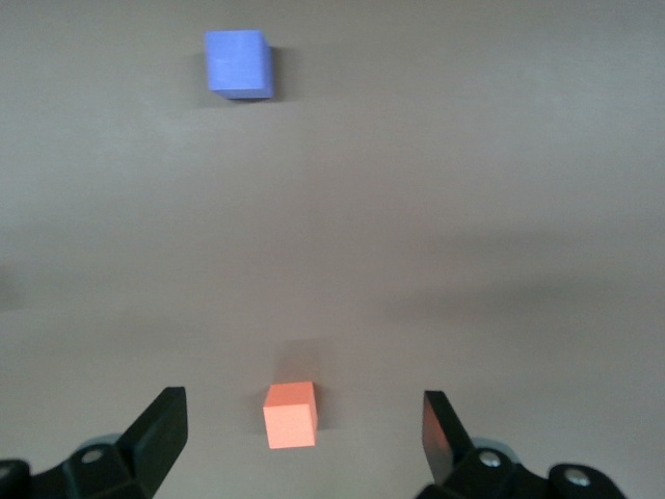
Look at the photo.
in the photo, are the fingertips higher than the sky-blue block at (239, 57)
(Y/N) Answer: N.
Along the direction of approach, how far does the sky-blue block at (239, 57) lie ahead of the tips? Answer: 30.2 cm.
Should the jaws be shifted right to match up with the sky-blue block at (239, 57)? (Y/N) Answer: N.
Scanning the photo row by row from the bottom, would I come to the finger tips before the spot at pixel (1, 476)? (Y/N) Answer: N.
